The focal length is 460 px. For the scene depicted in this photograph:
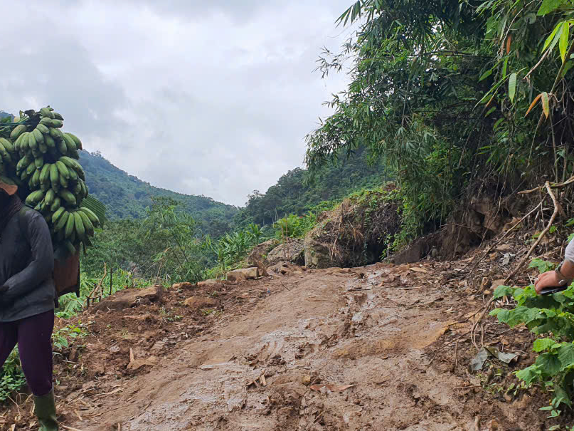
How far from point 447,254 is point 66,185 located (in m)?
6.07

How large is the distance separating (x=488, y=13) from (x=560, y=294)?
14.3 feet

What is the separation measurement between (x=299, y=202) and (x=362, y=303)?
22.0m

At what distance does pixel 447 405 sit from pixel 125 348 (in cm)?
314

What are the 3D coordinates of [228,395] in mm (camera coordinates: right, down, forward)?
(-396, 1211, 3058)

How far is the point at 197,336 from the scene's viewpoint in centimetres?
476

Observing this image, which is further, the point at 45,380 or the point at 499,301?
the point at 499,301

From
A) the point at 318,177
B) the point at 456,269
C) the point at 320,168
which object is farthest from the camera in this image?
the point at 318,177

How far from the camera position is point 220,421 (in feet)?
9.01

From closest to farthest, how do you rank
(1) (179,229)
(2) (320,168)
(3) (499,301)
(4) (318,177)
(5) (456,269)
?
(3) (499,301)
(5) (456,269)
(2) (320,168)
(4) (318,177)
(1) (179,229)

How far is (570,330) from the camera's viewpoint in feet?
7.52

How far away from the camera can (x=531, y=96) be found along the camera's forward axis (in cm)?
412

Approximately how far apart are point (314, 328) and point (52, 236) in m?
2.36

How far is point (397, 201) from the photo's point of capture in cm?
952

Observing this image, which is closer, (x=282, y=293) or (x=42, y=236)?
(x=42, y=236)

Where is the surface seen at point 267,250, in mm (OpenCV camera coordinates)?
(-543, 928, 12128)

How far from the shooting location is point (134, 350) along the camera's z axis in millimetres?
4422

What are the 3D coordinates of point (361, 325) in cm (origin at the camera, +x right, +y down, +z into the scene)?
(65, 96, 406)

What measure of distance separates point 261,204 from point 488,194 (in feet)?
78.8

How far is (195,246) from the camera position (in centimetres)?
1484

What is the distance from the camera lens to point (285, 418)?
269 cm

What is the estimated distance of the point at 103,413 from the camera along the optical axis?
320 centimetres

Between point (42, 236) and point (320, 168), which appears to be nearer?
point (42, 236)
